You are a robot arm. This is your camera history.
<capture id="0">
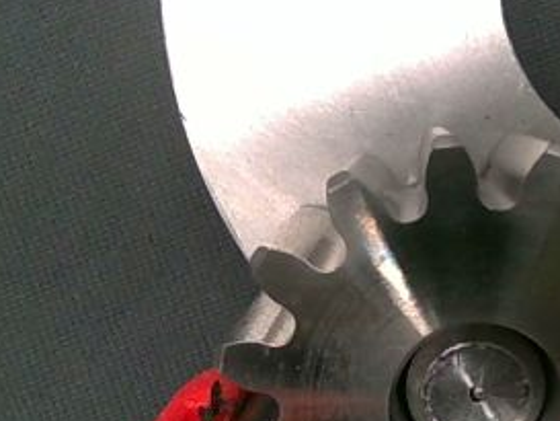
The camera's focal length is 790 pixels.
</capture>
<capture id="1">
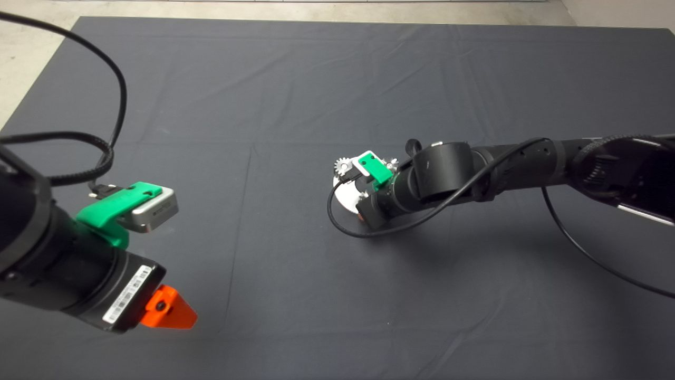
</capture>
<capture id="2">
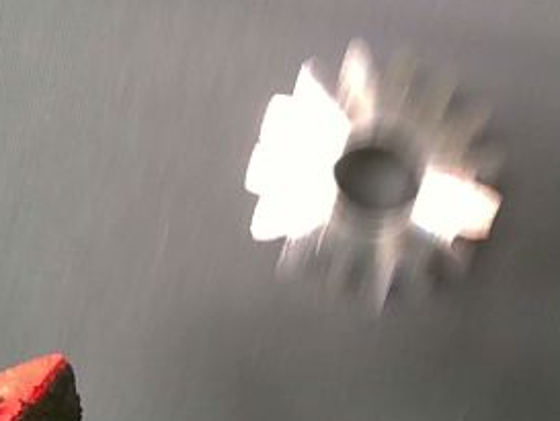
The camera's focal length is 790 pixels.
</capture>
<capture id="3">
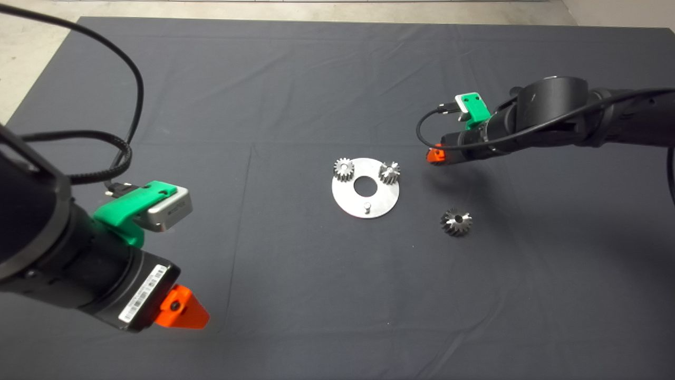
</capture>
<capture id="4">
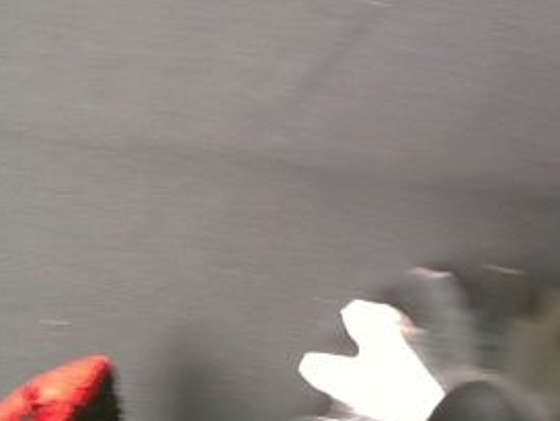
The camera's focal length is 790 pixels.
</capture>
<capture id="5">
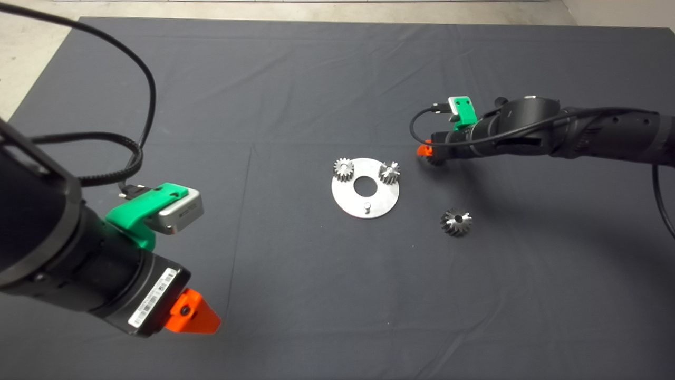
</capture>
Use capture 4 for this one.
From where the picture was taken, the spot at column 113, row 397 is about 9.9 cm away.
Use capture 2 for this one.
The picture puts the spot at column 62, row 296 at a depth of 16.1 cm.
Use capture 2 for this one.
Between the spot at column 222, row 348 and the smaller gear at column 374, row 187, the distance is 4.4 cm.
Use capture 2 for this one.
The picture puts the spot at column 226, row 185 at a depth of 15.6 cm.
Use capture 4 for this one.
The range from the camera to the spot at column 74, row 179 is 12.5 cm.
